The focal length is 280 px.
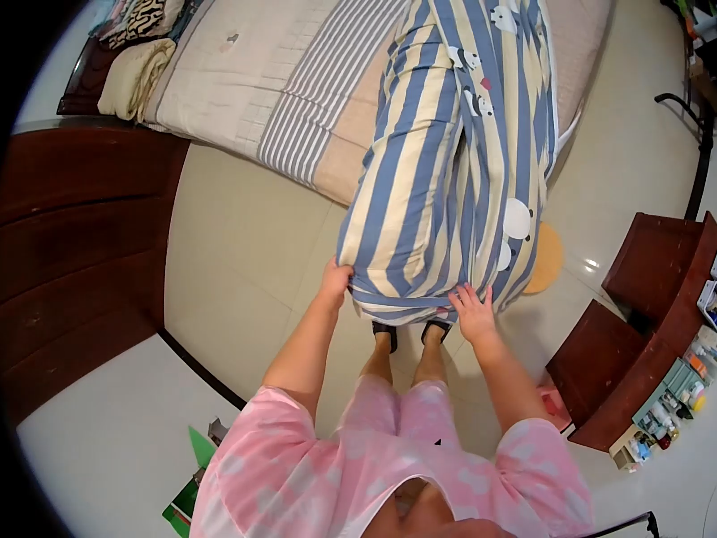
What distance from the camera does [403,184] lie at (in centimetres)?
49.9

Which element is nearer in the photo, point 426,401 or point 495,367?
point 495,367

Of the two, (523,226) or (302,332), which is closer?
(302,332)

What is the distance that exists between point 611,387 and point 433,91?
3.409 feet

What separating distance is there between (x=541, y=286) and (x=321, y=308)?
0.752 metres

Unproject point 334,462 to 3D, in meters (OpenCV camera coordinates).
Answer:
(-0.039, 0.228, 0.269)

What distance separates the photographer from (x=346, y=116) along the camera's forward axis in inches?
26.86

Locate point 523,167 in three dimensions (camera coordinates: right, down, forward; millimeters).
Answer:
(353, -230, 497)

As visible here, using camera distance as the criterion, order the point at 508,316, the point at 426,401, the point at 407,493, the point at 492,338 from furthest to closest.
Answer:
1. the point at 508,316
2. the point at 426,401
3. the point at 492,338
4. the point at 407,493

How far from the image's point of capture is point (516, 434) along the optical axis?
28.5 cm

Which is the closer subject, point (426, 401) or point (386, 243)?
point (386, 243)

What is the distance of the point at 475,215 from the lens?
22.49 inches

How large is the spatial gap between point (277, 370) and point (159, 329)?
2.141 meters

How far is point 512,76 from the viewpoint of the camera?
434 millimetres

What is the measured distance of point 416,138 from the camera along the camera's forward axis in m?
0.477

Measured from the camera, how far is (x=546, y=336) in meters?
1.002

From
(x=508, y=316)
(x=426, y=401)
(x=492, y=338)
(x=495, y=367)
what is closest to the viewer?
(x=495, y=367)

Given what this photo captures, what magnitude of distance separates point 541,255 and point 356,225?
631 millimetres

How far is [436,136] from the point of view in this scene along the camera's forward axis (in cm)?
47.8

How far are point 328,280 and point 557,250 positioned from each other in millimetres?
776

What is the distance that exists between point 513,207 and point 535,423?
0.456 meters

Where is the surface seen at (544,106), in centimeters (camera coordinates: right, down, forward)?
(42.7, -40.7, 46.6)

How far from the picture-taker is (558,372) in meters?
0.905
